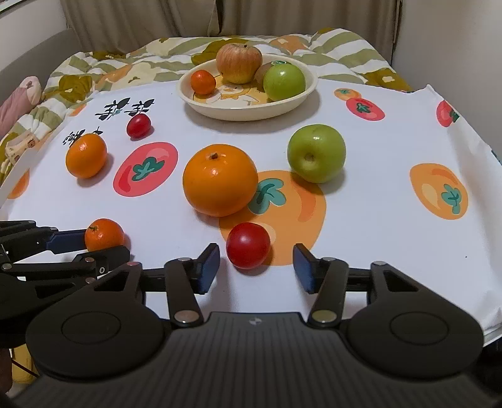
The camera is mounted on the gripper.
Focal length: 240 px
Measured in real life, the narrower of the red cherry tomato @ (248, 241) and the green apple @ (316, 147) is the red cherry tomato.
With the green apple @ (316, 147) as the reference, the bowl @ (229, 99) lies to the left in the picture.
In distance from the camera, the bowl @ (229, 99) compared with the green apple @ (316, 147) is farther.
